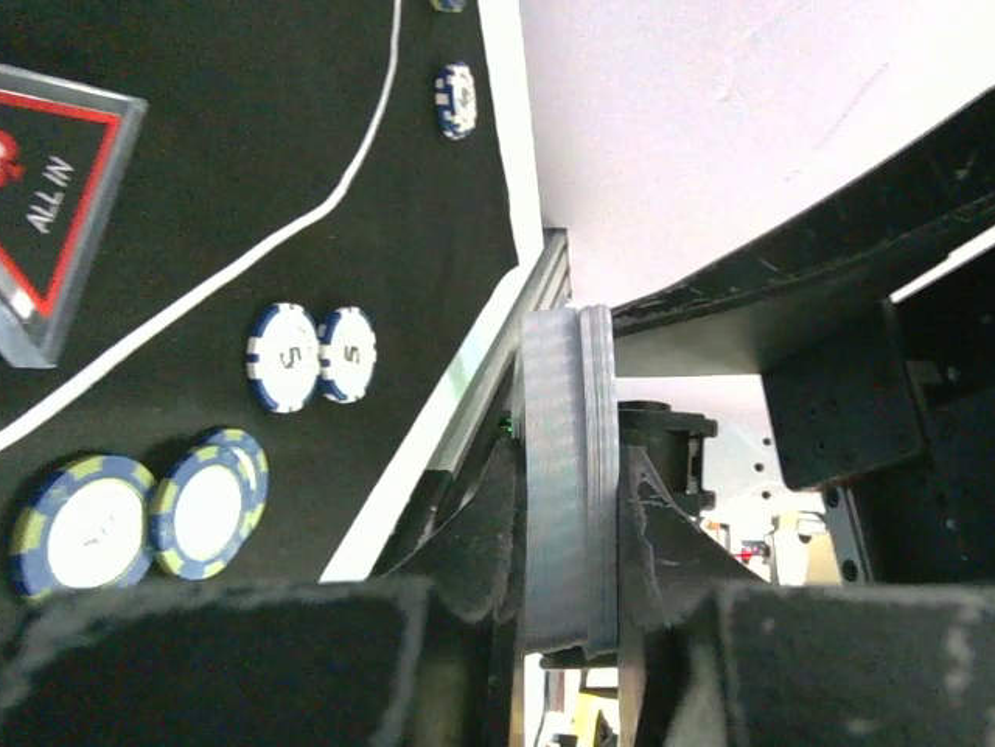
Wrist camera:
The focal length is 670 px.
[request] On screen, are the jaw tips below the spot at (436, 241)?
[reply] yes
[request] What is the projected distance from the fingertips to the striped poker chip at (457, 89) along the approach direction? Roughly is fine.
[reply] 29 cm
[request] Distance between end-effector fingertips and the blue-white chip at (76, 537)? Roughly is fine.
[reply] 13 cm
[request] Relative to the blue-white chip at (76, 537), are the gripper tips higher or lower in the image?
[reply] higher
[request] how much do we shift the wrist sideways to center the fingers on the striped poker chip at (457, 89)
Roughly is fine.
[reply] left 7 cm
